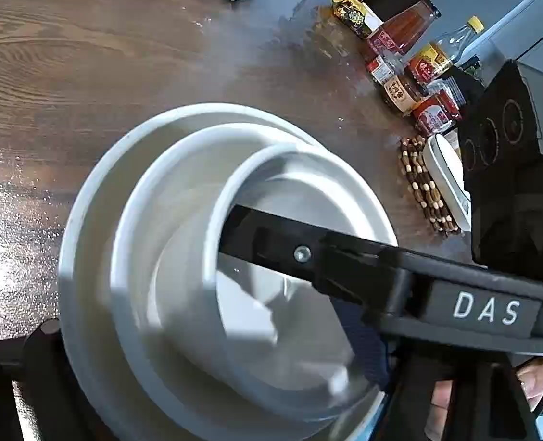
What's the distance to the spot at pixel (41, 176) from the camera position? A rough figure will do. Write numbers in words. four inches
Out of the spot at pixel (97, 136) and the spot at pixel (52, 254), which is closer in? the spot at pixel (52, 254)
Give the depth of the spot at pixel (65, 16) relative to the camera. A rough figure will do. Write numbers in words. five inches
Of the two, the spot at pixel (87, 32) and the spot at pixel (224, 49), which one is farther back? the spot at pixel (224, 49)
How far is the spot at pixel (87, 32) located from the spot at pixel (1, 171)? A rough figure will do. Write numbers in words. five inches
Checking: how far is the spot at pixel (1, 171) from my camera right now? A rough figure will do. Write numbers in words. three inches
